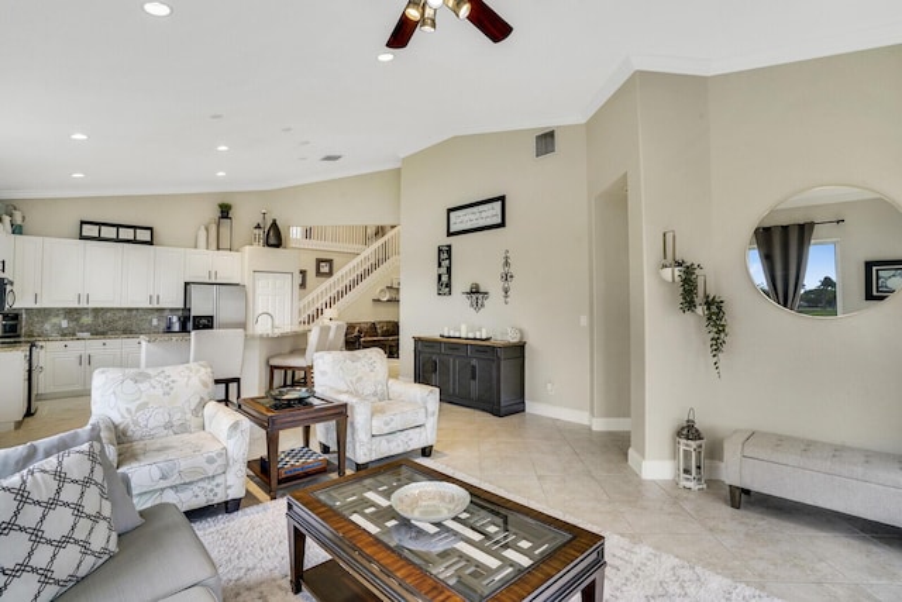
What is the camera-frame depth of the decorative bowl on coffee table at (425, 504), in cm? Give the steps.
Edge pixels: (390, 501), (470, 501)
Real size parallel to the image plane ≈ 34.7 cm
Size in the image = 470 - 390 = 80 px
Focal length ≈ 450 px
Distance = focal length × real size / size in the image = 450 × 34.7 / 80 = 195.2 cm
